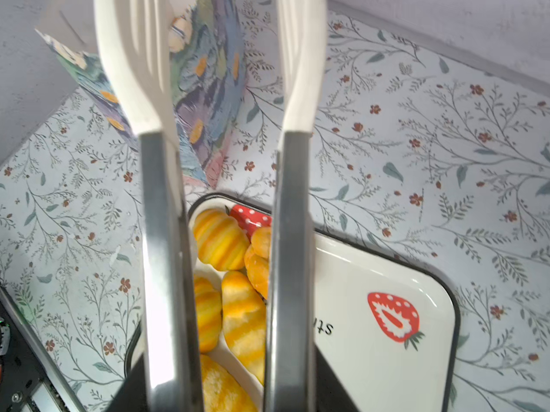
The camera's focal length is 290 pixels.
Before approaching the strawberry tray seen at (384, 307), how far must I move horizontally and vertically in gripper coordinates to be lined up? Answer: 0.188m right, 0.207m down
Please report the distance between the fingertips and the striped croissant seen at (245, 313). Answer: 0.280m
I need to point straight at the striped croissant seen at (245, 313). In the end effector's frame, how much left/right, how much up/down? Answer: 0.019m right, 0.211m down
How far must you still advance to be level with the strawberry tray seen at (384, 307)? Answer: 0.186m
